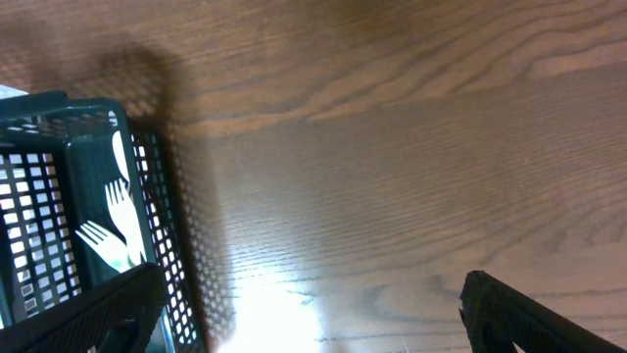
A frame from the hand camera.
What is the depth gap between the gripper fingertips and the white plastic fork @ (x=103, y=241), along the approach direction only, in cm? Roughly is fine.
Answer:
About 18 centimeters
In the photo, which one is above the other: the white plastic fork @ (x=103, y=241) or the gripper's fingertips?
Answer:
The white plastic fork @ (x=103, y=241)
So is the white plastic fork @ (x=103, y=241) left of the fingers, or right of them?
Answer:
Left
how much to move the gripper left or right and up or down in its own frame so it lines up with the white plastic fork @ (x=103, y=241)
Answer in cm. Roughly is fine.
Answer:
Left by 21 centimeters, down by 12 centimeters
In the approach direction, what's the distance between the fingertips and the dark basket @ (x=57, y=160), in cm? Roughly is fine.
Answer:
About 21 centimeters
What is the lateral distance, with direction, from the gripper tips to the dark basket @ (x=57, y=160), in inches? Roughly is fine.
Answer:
Left by 10 inches
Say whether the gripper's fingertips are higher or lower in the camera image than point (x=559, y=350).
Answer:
Higher
